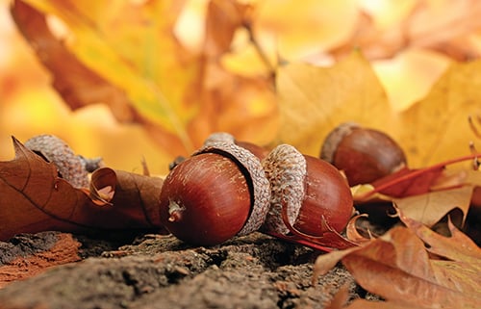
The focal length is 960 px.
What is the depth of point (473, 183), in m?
0.242
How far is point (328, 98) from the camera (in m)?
0.278
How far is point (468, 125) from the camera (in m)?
0.274
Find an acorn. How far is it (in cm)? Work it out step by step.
Location: (215, 194)
Endpoints: (163, 224), (262, 167)
Apparent size = √((262 − 163)² + (224 − 167)²) = 114 px
Actual size ≈ 2.4 cm
Depth = focal length × actual size / apparent size = 960 × 2.4 / 114 = 20.2 cm
